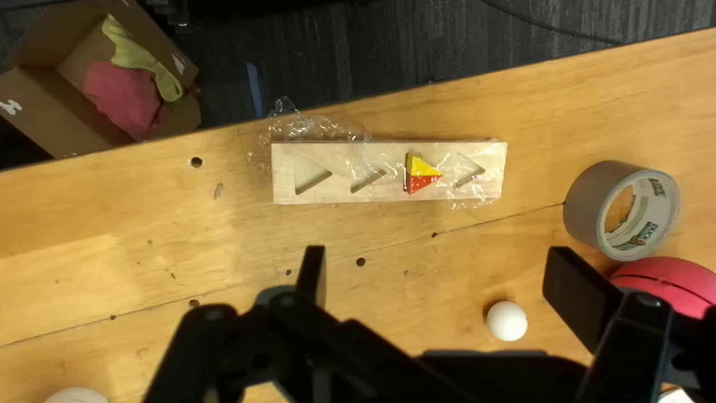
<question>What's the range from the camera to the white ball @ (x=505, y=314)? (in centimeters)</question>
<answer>42.0 cm</answer>
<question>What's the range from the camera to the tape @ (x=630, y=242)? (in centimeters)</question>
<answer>42.5 cm</answer>
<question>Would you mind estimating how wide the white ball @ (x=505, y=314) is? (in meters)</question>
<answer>0.039 m</answer>
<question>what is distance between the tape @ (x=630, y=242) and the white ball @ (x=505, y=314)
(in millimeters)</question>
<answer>149 mm</answer>
